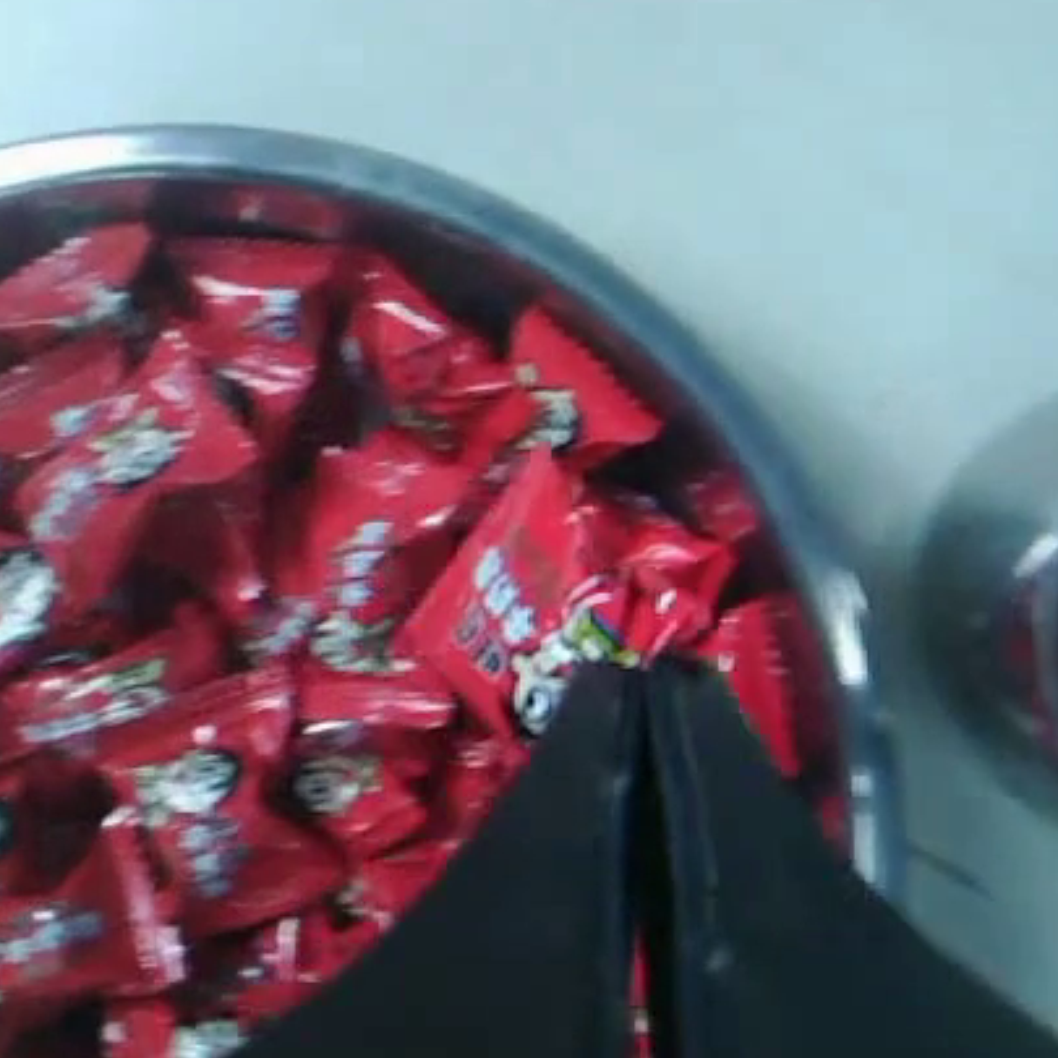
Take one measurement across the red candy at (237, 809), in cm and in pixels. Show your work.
Physical span ~ 3.9 cm
Edges: (182, 698), (288, 911)
Apparent span = sqrt((288 - 182)**2 + (911 - 698)**2) = 238 px
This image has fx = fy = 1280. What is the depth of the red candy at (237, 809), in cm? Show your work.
Distance from the camera = focal length * physical span / apparent span = 1280 * 3.9 / 238 = 21.0 cm
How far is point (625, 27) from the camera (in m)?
0.245
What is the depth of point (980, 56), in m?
0.244
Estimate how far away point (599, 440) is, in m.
0.217
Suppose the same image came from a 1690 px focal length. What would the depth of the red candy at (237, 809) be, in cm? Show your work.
Distance from the camera = focal length * physical span / apparent span = 1690 * 3.9 / 238 = 27.7 cm
